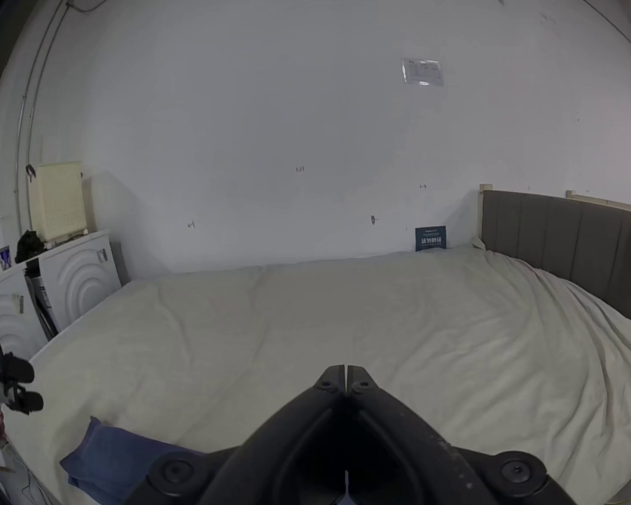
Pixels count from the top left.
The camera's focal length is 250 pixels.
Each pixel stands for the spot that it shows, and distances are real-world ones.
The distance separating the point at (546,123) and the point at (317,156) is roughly 150.0 centimetres.
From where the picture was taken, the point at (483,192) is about 100.8 centimetres away.
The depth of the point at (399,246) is 121.4 centimetres.
